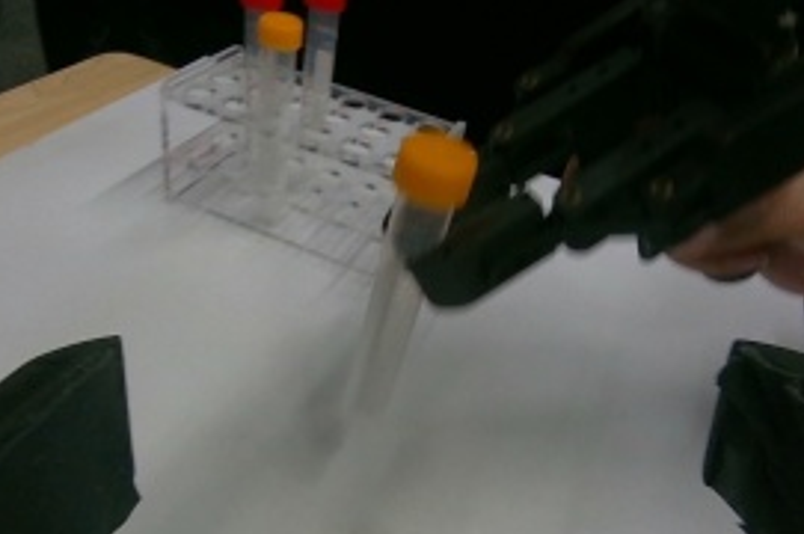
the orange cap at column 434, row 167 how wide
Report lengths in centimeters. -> 1.9 cm
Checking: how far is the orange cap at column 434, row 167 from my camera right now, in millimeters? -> 164 mm
